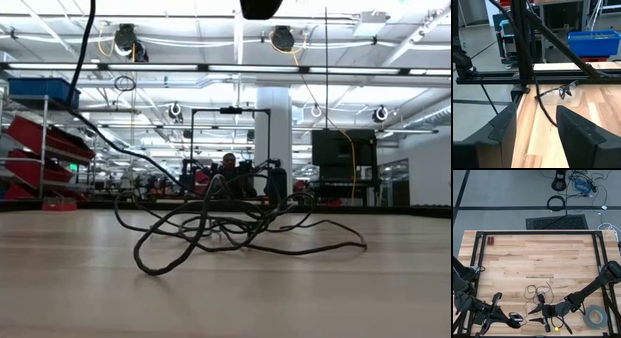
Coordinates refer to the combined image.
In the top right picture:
Q: What is the lateral distance, with direction, from the gripper tips to the black matt metal frame rail @ [560, 74]? (in millimetres)
A: 120 millimeters to the right
Q: The black matt metal frame rail @ [560, 74] — how far ahead of the fingertips along the approach axis? (in millimetres)
A: approx. 414 millimeters
